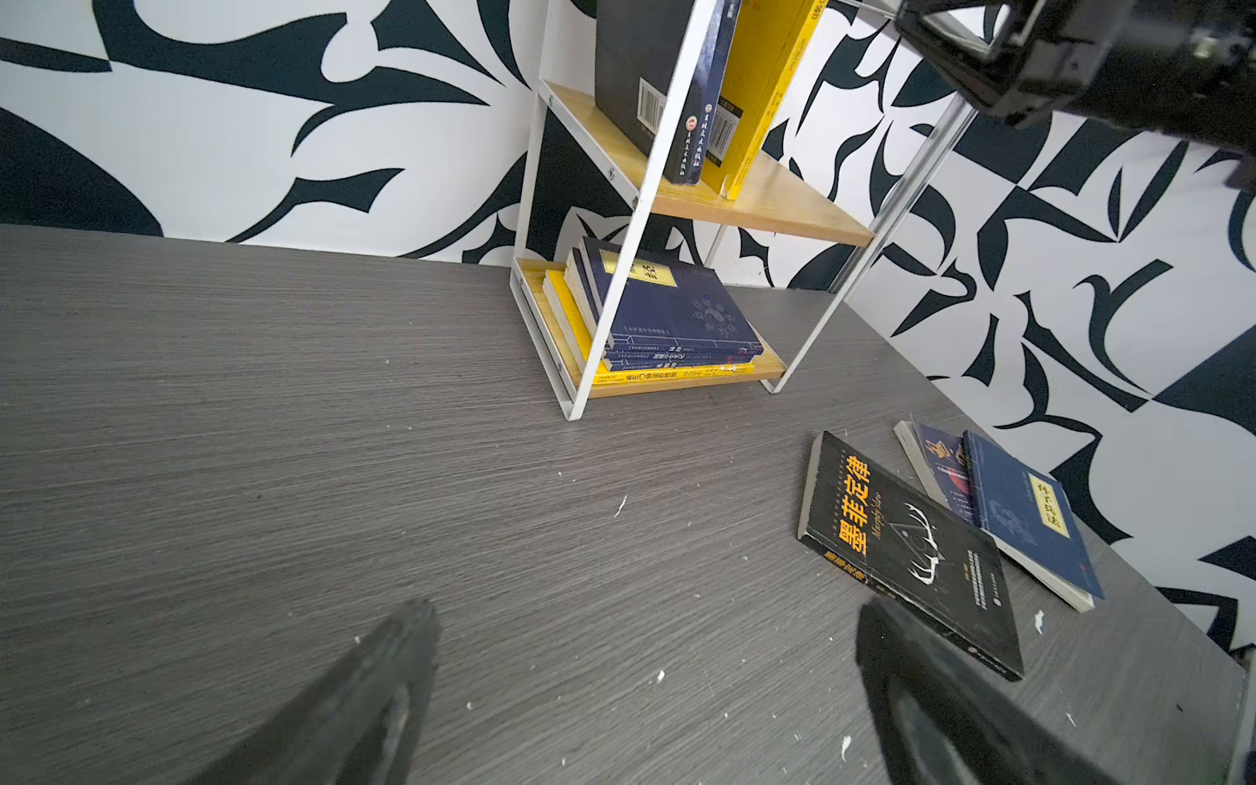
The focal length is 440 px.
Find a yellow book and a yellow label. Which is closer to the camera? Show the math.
Yellow book: at (774, 25), depth ≈ 29.7 cm
Yellow label: at (1048, 508), depth ≈ 55.3 cm
Depths: 29.7 < 55.3
Answer: yellow book
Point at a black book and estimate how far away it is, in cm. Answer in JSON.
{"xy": [870, 521], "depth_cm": 44.0}
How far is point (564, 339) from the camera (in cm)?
42.7
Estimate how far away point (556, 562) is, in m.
0.310
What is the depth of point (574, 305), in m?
0.444
